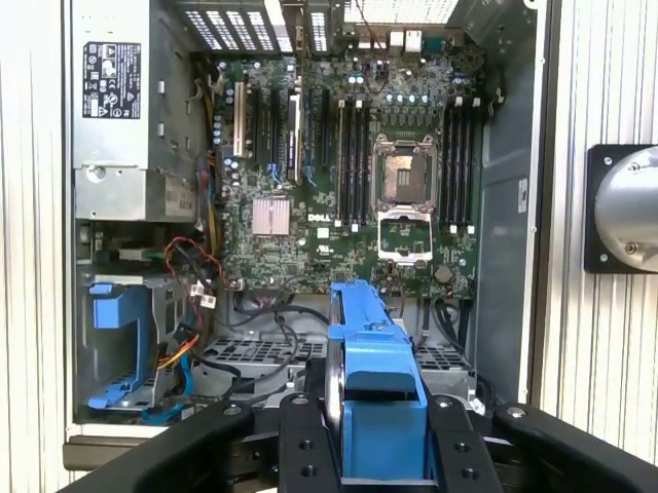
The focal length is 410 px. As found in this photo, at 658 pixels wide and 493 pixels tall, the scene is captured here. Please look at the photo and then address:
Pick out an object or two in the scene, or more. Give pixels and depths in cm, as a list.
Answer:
- blue bracket (376, 379): 10.2 cm
- empty processor socket (406, 168): 48.6 cm
- green motherboard (339, 186): 48.7 cm

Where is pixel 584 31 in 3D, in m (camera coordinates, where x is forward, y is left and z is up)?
(0.495, -0.315, 0.272)

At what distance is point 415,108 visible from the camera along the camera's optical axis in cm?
48.2

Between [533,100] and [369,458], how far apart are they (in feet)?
1.140

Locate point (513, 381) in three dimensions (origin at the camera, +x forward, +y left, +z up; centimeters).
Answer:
(36.3, -16.6, -11.6)

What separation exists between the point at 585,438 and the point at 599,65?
22.07 inches

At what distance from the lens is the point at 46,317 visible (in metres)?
0.538

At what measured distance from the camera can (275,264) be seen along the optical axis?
1.636ft

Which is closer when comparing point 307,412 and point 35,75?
point 307,412

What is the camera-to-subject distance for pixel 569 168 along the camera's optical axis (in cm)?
51.2

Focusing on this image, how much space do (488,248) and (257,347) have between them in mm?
292

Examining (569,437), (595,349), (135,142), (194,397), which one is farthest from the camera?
(595,349)

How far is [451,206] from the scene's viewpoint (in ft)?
1.600

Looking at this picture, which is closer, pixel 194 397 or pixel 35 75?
pixel 194 397

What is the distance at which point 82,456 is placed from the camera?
1.167 feet

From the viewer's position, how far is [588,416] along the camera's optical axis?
52.2 centimetres

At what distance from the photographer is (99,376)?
398mm

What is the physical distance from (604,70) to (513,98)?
19.6 cm
